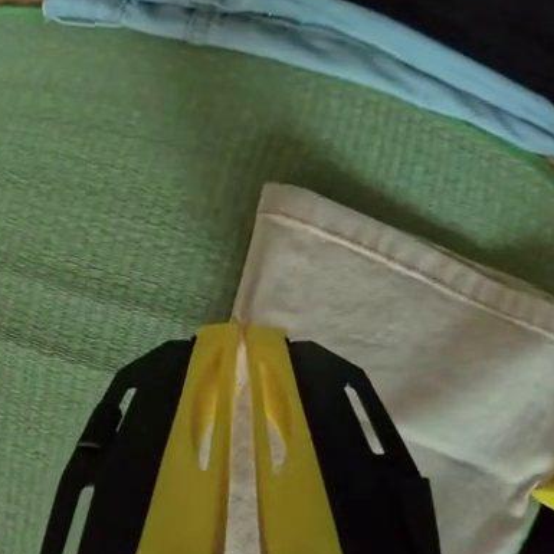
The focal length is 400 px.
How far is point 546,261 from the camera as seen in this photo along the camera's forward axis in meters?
0.287

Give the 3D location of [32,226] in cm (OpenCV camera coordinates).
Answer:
(-15.8, -3.8, 23.6)

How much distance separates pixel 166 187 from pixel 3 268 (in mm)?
121

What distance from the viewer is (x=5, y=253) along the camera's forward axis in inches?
9.13

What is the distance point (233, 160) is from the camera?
257mm

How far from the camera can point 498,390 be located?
0.842 ft

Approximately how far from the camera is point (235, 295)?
252 millimetres

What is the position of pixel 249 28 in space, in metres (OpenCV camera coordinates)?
(-0.015, -0.171, 0.252)

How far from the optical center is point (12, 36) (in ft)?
0.790

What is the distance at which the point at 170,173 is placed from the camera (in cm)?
25.1

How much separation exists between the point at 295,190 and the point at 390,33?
12.8cm

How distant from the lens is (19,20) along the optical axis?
242 millimetres

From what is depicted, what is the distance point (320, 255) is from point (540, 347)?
0.582ft

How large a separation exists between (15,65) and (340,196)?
25.3 centimetres

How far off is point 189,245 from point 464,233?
0.625ft

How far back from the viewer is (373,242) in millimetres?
250

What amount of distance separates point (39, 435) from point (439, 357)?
27.5cm

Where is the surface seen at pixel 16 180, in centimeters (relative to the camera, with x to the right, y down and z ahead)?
(-17.2, -7.1, 23.6)
